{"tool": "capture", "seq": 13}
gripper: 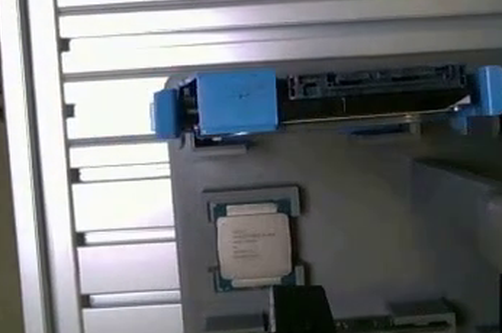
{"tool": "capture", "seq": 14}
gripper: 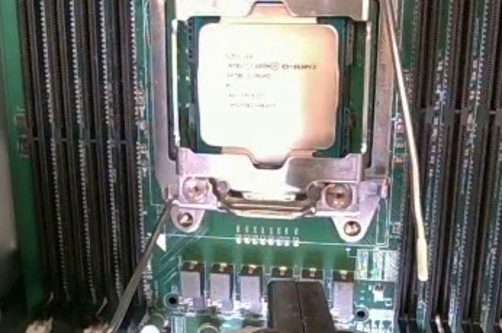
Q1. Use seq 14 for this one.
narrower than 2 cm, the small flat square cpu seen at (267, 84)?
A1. No

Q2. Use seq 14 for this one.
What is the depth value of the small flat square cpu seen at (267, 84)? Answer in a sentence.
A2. I'd estimate 17.5 cm.

